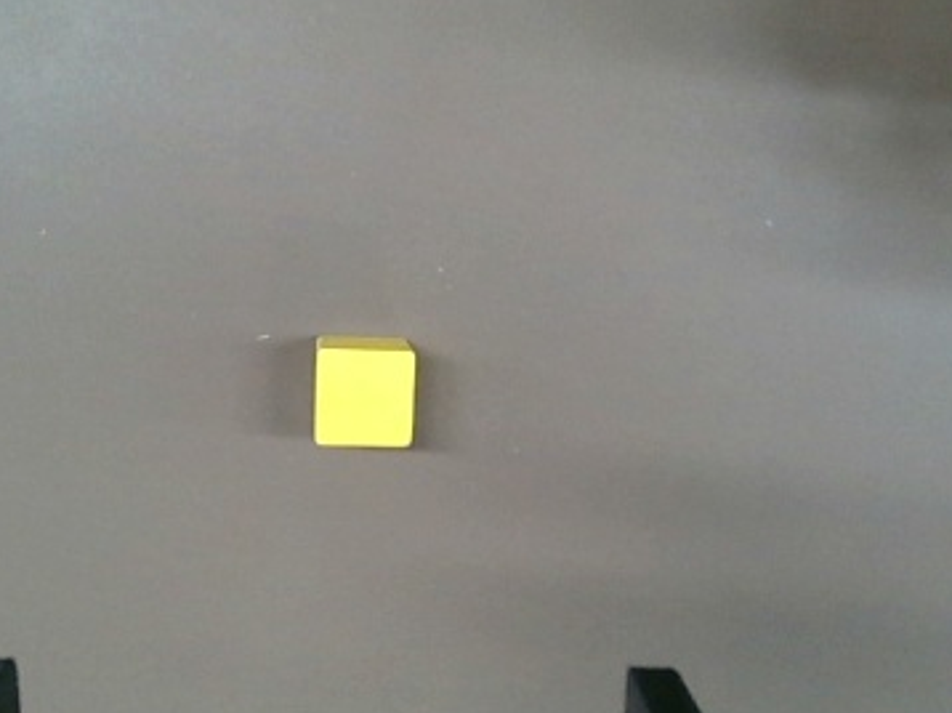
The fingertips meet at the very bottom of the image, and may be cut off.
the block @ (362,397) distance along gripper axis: 0.358m
